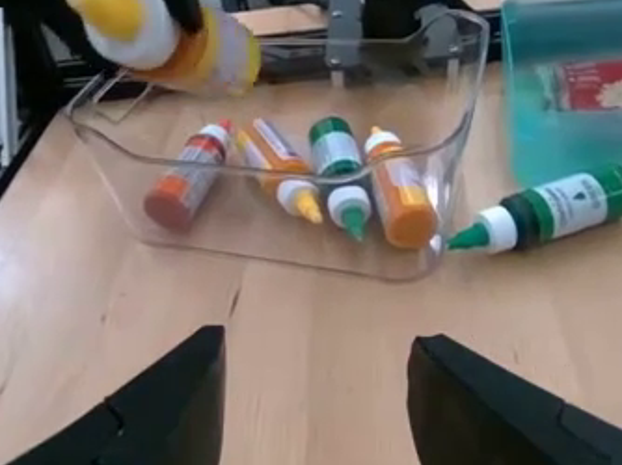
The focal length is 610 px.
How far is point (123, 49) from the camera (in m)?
0.176
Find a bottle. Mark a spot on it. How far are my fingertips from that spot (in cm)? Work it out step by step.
Where the fingertips would meet: at (325, 353), depth ≈ 10.9 cm
Bottle: at (585, 199), depth ≈ 36.7 cm
Ahead = object depth − fingertip depth = 36.7 − 10.9 = 25.8 cm
Right of the fingertips ≈ 18.4 cm
Down from the fingertips ≈ -4.9 cm
Total distance = √(ahead² + right² + down²) = √(25.8² + 18.4² + (-4.9)²) = 32.1 cm
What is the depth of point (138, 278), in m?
0.426
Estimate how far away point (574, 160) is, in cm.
39.6
